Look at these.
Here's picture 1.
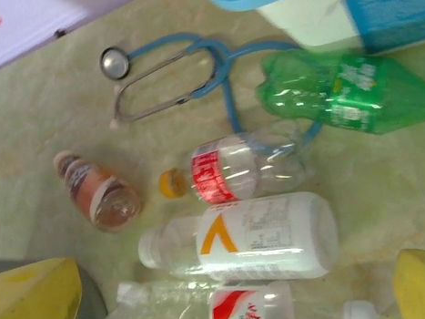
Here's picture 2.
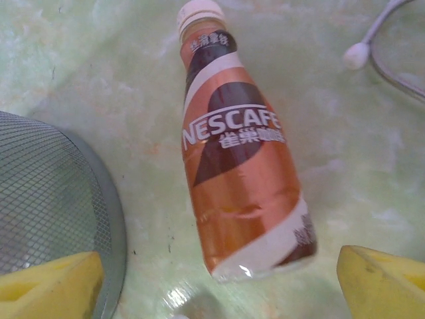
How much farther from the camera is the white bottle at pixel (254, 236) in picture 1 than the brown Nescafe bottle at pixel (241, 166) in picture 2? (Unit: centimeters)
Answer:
15.8 centimetres
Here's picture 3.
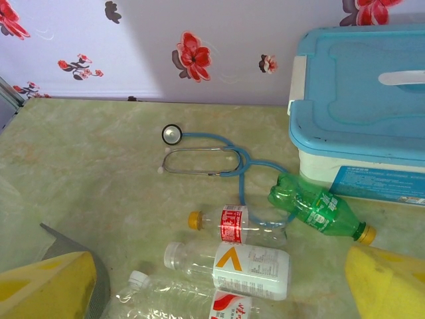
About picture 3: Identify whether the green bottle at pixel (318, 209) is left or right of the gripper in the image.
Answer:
right
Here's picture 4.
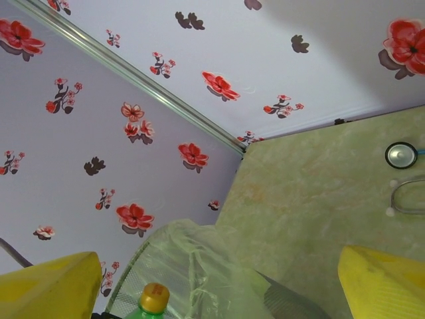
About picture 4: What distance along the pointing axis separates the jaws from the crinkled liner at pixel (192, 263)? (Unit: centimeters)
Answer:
about 12.3 centimetres
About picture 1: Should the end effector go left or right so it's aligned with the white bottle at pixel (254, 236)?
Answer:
right
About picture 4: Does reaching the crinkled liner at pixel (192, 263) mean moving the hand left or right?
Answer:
left
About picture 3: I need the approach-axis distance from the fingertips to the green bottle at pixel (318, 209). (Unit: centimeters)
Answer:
about 24.5 centimetres
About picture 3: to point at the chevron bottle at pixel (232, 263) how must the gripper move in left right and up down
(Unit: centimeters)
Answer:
2.3 centimetres to the right, 20.5 centimetres down
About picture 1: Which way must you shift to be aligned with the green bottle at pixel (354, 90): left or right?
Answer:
right
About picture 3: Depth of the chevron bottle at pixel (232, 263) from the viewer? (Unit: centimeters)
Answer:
about 35.5 centimetres
